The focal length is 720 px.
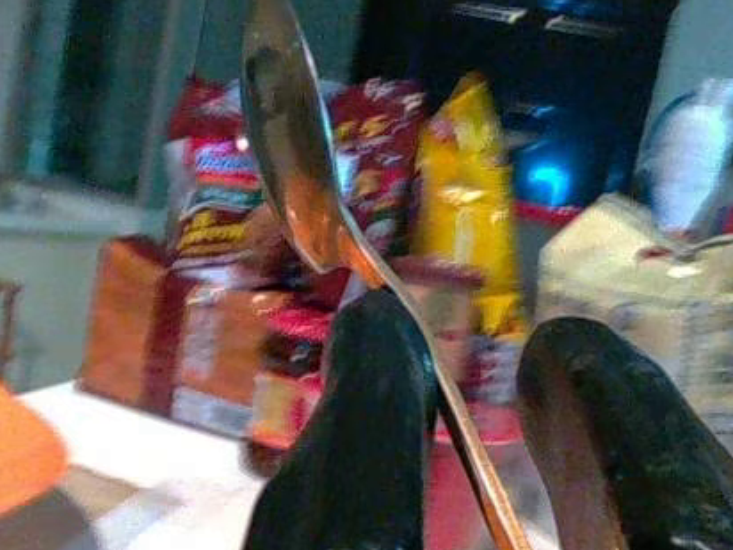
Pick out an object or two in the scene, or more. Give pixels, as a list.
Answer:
- spoon [321,200]

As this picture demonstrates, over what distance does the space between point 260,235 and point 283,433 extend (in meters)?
0.139

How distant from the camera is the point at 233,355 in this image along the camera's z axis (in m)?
0.501

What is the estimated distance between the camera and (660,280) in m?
0.392

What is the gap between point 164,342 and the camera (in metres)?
0.520

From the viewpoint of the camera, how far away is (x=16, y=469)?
11.79 inches

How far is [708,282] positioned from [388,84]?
0.849ft

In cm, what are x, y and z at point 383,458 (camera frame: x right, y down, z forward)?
(0.2, 1.7, 6.5)

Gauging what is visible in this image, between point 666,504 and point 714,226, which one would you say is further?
point 714,226

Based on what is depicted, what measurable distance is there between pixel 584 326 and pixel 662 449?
2.8cm

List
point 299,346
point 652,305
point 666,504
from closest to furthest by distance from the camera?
point 666,504 → point 652,305 → point 299,346

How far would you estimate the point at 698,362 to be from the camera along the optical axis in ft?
1.147

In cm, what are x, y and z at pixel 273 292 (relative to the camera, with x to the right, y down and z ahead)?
(-6.4, 1.2, 50.3)

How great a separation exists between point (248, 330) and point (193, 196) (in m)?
0.106

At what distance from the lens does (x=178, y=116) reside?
1.756 ft

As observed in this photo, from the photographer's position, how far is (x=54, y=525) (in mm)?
345

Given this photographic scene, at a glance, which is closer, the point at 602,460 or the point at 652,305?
the point at 602,460

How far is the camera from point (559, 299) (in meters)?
0.431
